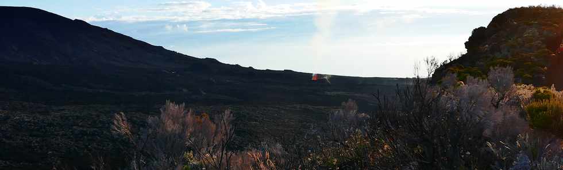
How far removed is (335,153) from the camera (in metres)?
7.34

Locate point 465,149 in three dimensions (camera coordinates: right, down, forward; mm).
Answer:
(2092, 733, 4980)

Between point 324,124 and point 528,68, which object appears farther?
point 324,124

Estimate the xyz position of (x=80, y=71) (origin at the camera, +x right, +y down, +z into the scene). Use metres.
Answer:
(-27.92, -1.91, 60.59)

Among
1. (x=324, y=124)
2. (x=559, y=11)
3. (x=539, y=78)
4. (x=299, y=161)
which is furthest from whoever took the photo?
(x=559, y=11)

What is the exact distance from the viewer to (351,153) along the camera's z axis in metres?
6.78

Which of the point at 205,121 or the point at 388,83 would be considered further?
the point at 388,83

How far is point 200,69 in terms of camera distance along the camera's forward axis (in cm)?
7888

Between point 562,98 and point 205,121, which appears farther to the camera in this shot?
point 205,121

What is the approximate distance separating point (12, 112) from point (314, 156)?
31.1 meters

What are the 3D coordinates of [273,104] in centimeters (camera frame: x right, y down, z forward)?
(-84, 211, 4719)

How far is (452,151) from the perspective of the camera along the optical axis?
15.6 feet

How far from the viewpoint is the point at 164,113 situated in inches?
901

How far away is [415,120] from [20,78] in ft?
177

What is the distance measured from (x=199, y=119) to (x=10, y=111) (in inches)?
594

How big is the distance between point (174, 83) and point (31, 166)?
3885 cm

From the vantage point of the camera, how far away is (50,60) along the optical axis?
232ft

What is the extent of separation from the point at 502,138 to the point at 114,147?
74.4 ft

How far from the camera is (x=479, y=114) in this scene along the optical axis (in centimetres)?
679

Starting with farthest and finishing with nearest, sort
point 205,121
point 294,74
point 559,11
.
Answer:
point 294,74 > point 559,11 > point 205,121

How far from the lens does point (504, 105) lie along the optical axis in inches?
357

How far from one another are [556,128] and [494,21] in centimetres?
3615

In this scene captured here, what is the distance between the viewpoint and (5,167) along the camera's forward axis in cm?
1966
